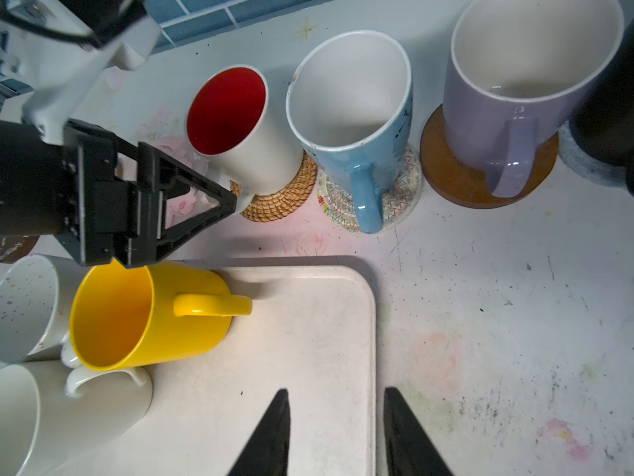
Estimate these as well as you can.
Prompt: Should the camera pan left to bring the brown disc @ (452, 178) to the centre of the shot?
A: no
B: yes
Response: A

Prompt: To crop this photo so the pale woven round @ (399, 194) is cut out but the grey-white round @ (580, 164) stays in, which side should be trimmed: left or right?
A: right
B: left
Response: B

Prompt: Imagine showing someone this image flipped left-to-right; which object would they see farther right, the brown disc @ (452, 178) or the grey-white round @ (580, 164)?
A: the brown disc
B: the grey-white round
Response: A

